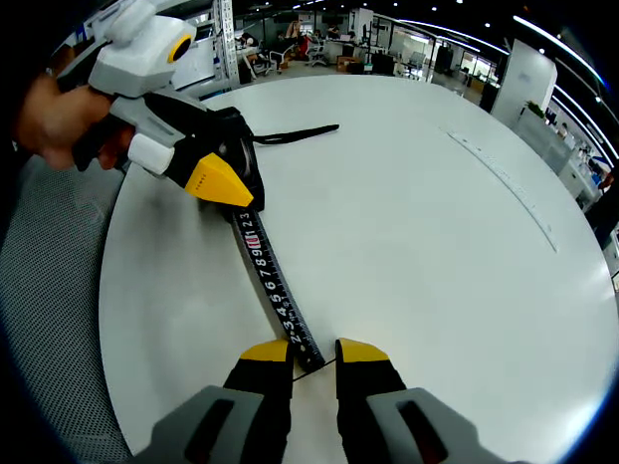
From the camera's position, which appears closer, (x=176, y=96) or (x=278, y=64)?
(x=176, y=96)

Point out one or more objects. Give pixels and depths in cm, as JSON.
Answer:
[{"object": "blade", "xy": [273, 284], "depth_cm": 13.4}, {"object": "black case", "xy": [237, 152], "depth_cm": 14.5}, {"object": "table", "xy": [442, 254], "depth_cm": 15.7}]

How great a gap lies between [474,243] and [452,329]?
0.095m

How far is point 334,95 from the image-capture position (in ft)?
1.265

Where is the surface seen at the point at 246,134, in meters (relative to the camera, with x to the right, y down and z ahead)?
(-0.049, -0.075, 0.146)

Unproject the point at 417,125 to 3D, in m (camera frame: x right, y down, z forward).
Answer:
(0.191, -0.193, 0.307)

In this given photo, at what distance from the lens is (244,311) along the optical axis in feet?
0.440

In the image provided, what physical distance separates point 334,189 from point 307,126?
143mm

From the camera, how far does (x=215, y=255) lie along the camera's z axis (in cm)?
16.0

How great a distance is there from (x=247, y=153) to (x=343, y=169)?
11.0 cm

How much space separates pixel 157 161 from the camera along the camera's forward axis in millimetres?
105

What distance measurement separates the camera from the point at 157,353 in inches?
4.30

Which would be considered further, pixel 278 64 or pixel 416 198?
pixel 278 64

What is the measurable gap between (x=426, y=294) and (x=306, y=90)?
476 millimetres

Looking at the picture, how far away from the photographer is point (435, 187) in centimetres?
20.7

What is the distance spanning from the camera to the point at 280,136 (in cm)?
25.8

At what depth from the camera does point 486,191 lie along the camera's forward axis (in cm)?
21.1

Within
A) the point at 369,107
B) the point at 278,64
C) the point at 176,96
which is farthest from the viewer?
the point at 278,64
